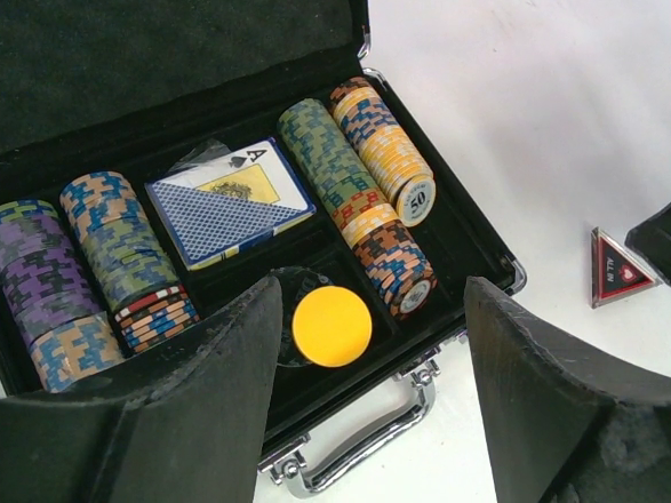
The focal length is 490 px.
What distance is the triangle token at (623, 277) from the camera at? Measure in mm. 401 mm or so.
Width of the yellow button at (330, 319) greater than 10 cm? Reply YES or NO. NO
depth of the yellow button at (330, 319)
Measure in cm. Maybe 30.5 cm.
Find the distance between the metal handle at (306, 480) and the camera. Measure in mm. 282 mm from the camera.
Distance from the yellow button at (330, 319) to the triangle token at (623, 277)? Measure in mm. Roughly 250 mm.
